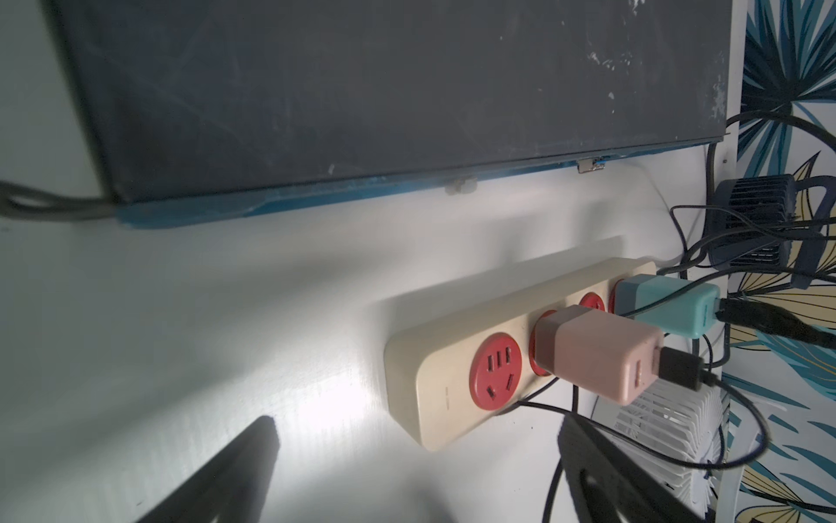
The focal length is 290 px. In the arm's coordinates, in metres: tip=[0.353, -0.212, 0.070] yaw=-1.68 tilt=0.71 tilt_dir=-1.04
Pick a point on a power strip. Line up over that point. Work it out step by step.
Power strip: at (457, 375)
Going straight down, the gripper lands at: (354, 367)
Offset right in the image ≈ 0.039 m
Offset up in the image ≈ -0.003 m
Image right, in the arm's axes = (cos(yaw), sin(yaw)) = (cos(-1.68), sin(-1.68)) = (-0.109, -0.994)
Image up, in the arm's axes = (-sin(yaw), cos(yaw)) = (0.994, -0.109)
Move = offset right * image right + offset up * image up = 0.039 * (-0.109, -0.994) + (-0.003) * (0.994, -0.109) = (-0.007, -0.038) m
Target = tip + move = (0.353, -0.212) + (-0.007, -0.038) = (0.346, -0.250) m
Distance to move = sqrt((-0.007)^2 + (-0.038)^2) = 0.039 m
Already lined up (within 0.02 m)? 0.039 >= 0.02, so no
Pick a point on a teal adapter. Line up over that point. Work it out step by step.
Teal adapter: at (686, 317)
Going straight down, the gripper lands at: (354, 367)
Offset right in the image ≈ 0.190 m
Offset up in the image ≈ 0.011 m
Image right, in the arm's axes = (cos(yaw), sin(yaw)) = (cos(-1.68), sin(-1.68)) = (-0.109, -0.994)
Image up, in the arm's axes = (-sin(yaw), cos(yaw)) = (0.994, -0.109)
Move = offset right * image right + offset up * image up = 0.190 * (-0.109, -0.994) + 0.011 * (0.994, -0.109) = (-0.010, -0.190) m
Target = tip + move = (0.353, -0.212) + (-0.010, -0.190) = (0.343, -0.402) m
Distance to move = sqrt((-0.010)^2 + (-0.190)^2) = 0.190 m
Already lined up (within 0.02 m)? 0.190 >= 0.02, so no
